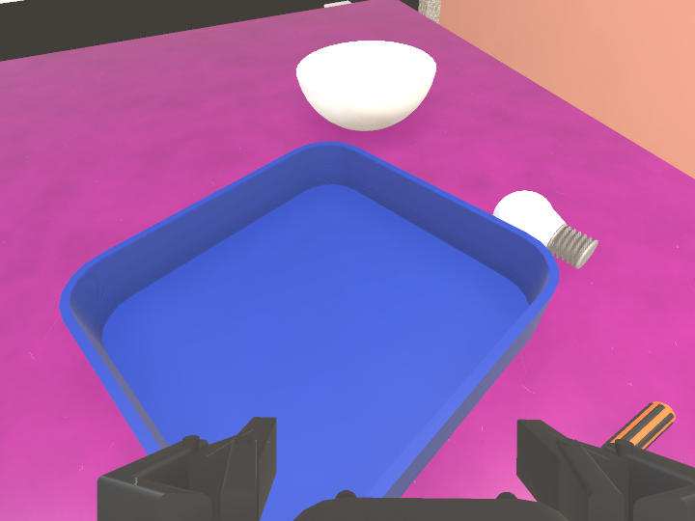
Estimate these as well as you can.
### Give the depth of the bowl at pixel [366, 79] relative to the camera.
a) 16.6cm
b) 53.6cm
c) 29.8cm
b

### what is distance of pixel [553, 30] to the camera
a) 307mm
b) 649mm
b

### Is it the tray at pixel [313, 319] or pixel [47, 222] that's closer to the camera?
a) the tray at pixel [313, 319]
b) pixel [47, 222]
a

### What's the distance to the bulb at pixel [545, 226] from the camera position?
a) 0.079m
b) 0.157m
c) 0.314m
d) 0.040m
c

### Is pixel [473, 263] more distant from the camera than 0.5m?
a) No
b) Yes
a

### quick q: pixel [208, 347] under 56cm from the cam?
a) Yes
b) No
a

